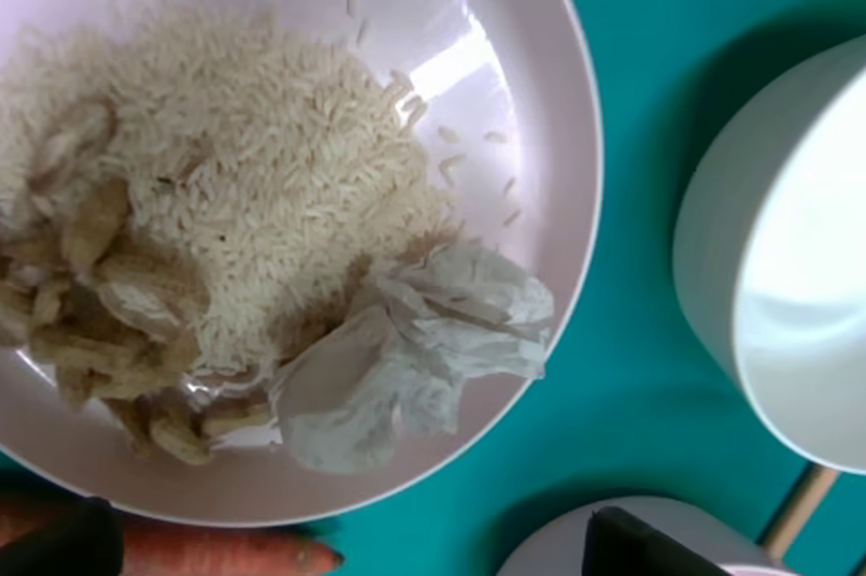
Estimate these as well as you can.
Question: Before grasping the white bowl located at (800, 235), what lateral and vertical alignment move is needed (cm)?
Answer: 13.6 cm right; 1.9 cm up

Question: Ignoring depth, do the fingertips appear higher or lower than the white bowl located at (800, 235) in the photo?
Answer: Lower

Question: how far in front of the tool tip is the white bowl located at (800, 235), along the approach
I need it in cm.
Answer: Roughly 9.9 cm

